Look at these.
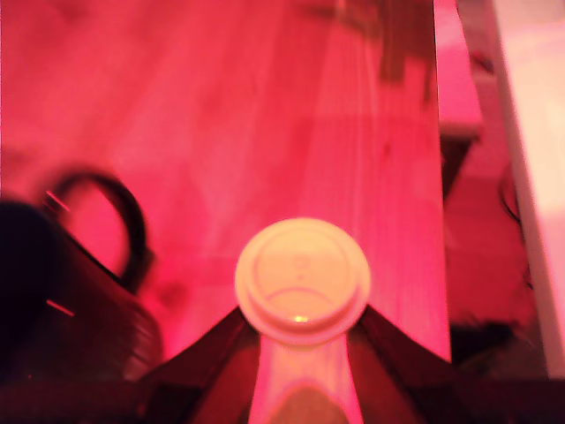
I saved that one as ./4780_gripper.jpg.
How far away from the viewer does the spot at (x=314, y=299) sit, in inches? ~3.9 inches
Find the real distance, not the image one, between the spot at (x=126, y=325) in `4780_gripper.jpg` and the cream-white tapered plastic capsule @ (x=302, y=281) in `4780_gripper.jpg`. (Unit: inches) ~4.0 inches
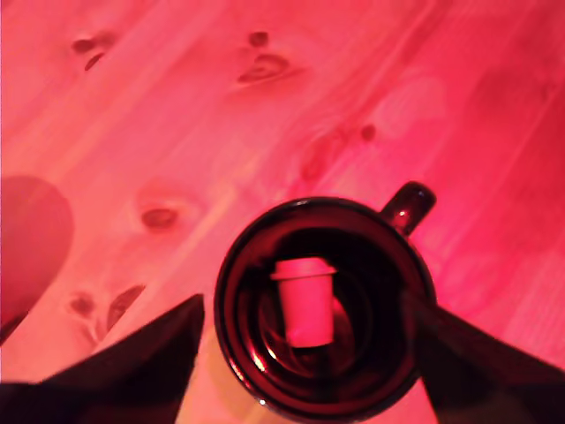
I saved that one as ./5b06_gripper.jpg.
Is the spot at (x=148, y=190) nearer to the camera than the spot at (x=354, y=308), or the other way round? the spot at (x=354, y=308)
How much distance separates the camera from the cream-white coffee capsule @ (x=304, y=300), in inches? ~7.6 inches
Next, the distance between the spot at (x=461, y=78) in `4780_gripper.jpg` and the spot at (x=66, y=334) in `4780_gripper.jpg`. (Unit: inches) ~29.4 inches
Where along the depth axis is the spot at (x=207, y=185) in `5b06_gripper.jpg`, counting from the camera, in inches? ~10.4 inches
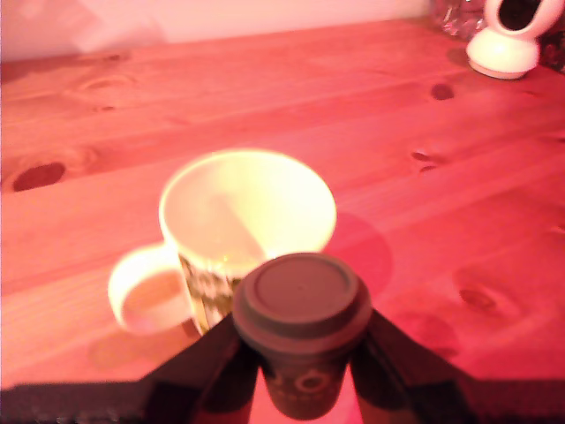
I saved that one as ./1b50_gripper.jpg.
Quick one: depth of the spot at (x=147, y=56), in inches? ~18.5 inches
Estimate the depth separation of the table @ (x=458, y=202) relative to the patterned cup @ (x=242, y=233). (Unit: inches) ~2.8 inches
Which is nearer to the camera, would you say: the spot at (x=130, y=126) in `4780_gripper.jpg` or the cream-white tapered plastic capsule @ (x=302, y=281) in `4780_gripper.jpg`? the cream-white tapered plastic capsule @ (x=302, y=281) in `4780_gripper.jpg`
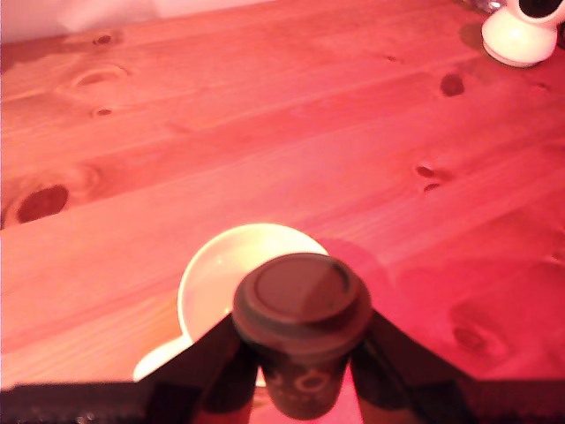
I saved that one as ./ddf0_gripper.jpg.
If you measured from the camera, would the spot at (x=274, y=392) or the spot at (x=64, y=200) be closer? the spot at (x=274, y=392)
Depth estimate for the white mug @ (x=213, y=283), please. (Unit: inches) ~8.5 inches
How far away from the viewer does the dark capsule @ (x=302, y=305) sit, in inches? ~3.5 inches
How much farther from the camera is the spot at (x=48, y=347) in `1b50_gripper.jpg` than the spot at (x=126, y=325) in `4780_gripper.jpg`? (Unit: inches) 1.7 inches
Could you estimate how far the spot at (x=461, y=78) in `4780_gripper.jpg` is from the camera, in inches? ~27.9 inches
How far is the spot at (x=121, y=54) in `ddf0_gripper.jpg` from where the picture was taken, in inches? ~16.3 inches
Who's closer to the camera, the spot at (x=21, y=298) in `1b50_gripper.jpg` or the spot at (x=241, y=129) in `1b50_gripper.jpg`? the spot at (x=21, y=298) in `1b50_gripper.jpg`
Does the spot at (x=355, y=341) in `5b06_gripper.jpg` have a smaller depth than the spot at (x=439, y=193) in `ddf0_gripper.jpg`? yes
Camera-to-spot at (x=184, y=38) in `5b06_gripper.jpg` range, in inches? ~11.7 inches
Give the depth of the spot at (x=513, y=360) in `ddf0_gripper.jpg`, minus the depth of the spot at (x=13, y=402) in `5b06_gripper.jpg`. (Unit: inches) 8.3 inches
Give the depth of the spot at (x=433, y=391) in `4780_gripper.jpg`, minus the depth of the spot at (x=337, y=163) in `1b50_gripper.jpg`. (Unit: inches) -11.1 inches
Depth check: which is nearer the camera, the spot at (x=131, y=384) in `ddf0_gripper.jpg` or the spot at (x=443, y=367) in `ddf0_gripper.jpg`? the spot at (x=131, y=384) in `ddf0_gripper.jpg`
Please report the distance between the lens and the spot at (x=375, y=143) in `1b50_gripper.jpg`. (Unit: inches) ~14.6 inches
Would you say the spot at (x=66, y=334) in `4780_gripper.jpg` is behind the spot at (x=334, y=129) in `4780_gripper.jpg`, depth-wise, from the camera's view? no
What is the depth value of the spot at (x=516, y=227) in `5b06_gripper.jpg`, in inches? ~9.9 inches
